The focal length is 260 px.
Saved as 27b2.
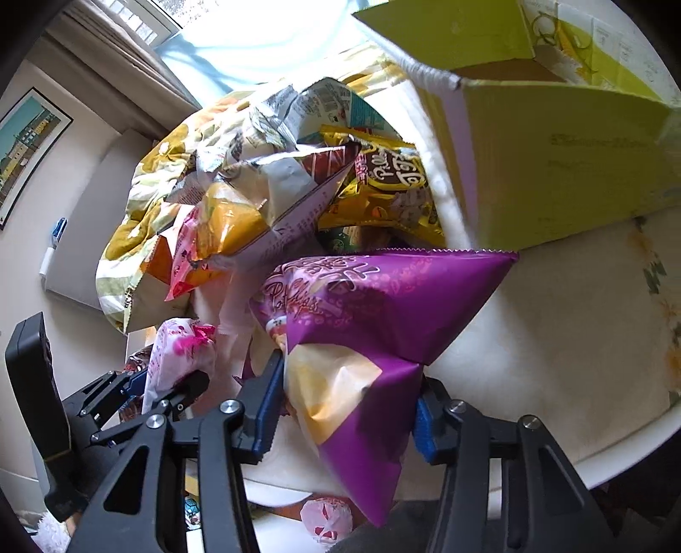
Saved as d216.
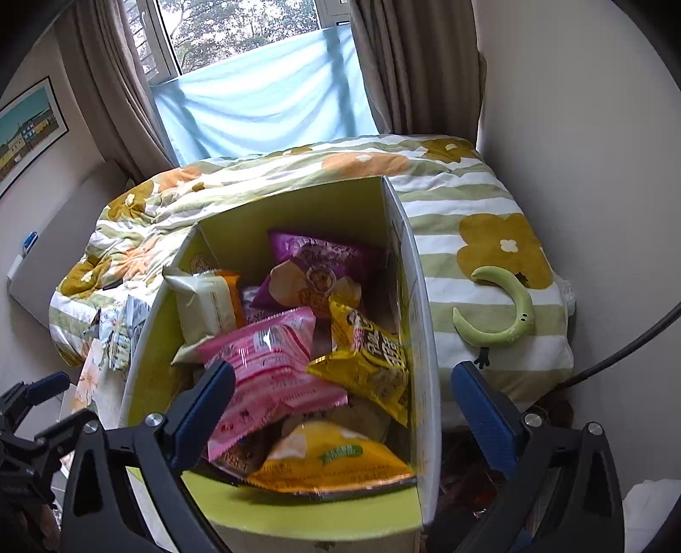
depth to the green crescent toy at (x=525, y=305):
16.5 inches
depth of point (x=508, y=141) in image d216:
29.3 inches
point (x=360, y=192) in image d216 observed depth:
10.7 inches
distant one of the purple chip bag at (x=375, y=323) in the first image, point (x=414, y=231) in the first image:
point (x=414, y=231) in the first image
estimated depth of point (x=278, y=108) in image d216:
43.0 inches
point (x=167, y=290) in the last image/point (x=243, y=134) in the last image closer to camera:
point (x=167, y=290) in the last image
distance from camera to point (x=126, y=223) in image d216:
35.1 inches
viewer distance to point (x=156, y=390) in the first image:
4.6 inches
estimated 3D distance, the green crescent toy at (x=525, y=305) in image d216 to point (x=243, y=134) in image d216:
58.9 inches
